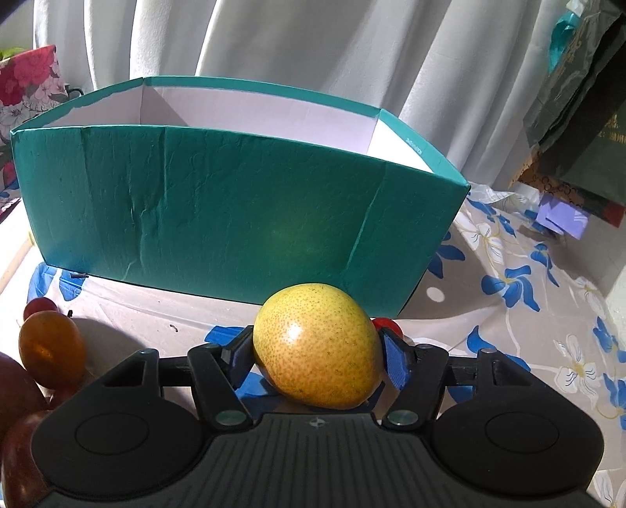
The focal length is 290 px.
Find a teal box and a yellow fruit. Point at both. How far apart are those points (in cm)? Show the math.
Teal box: at (218, 187), depth ~ 12.9 cm
Yellow fruit: at (318, 348), depth ~ 10.4 cm
Offset in the image plane ~ 8.1 cm
Depth offset = 12.9 - 10.4 = 2.5 cm
Total distance = sqrt(offset in the image plane**2 + depth offset**2) = sqrt(8.1**2 + 2.5**2) = 8.5 cm
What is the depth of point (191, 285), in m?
0.172
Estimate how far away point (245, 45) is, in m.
0.340
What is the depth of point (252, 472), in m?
0.040
